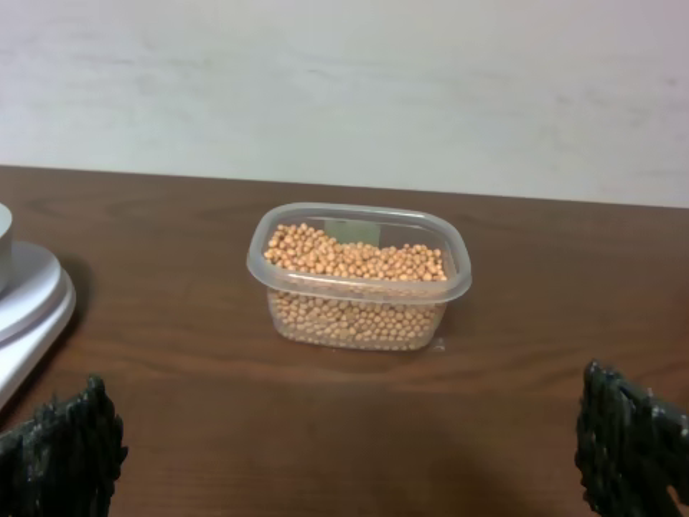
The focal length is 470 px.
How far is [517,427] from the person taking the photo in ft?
0.996

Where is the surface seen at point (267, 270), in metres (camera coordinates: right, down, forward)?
(-0.051, 0.008, 0.311)

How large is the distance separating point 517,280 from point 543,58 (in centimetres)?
27.7

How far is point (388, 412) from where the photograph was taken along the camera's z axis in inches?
12.06

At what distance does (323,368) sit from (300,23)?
390mm

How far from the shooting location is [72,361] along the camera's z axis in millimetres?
324

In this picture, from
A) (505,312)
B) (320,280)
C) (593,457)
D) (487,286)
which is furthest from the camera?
(487,286)

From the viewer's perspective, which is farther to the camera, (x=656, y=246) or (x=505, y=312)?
(x=656, y=246)

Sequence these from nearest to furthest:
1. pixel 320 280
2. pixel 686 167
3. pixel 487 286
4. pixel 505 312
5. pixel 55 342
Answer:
pixel 320 280 → pixel 55 342 → pixel 505 312 → pixel 487 286 → pixel 686 167

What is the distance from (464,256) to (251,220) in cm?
26.3

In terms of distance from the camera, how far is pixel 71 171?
602 millimetres

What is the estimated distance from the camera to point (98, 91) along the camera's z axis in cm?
55.0

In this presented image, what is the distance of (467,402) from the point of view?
0.318m

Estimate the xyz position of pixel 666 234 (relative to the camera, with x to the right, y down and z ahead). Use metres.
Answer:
(0.391, -0.029, 0.566)

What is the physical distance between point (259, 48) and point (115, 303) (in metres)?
0.330

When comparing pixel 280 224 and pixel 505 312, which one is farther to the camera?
pixel 505 312

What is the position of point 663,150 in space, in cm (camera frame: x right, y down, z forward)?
(41.2, -14.0, 60.0)

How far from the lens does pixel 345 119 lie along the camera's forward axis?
577 mm

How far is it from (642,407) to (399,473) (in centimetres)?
22.0

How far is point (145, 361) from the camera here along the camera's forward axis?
0.329 metres

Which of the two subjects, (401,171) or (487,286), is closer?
(487,286)

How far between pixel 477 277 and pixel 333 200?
0.211 m

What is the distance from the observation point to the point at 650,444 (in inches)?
2.89
